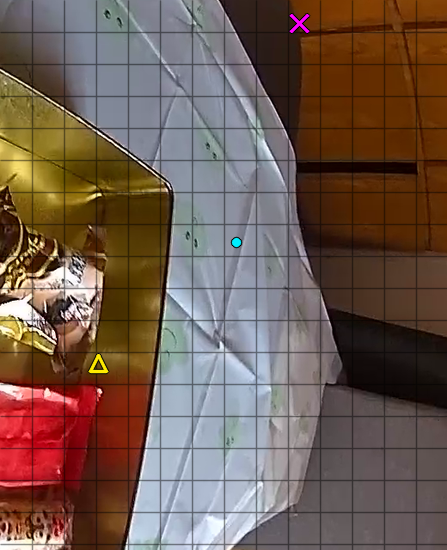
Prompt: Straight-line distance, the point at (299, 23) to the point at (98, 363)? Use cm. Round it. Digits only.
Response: 81

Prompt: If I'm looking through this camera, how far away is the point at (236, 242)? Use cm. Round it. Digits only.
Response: 52

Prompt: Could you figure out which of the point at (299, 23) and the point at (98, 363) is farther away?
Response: point at (299, 23)

